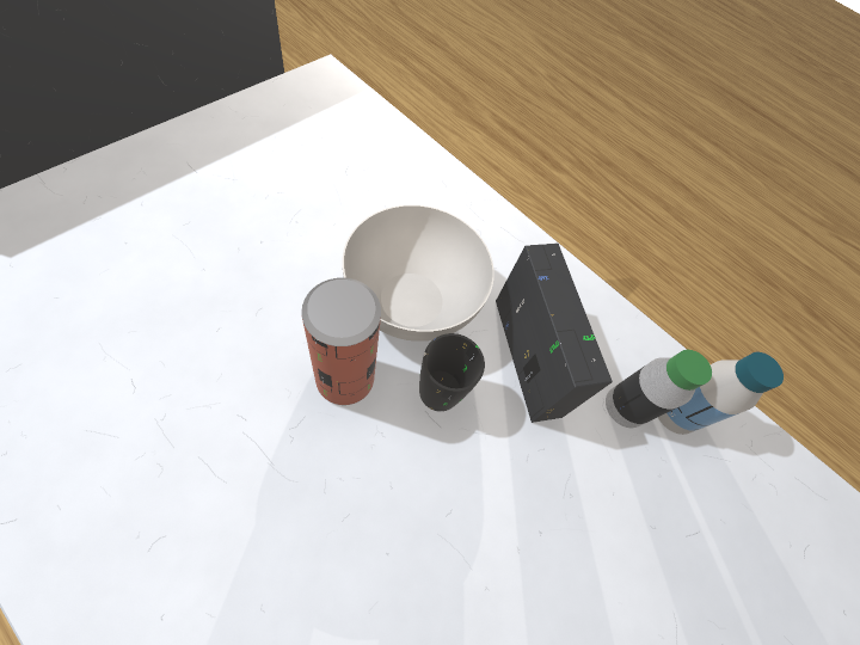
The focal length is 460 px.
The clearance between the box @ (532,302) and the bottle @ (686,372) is 5cm.
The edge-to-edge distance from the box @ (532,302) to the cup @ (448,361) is 6cm.
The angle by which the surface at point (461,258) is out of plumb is 30°.
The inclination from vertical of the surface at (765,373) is 90°.
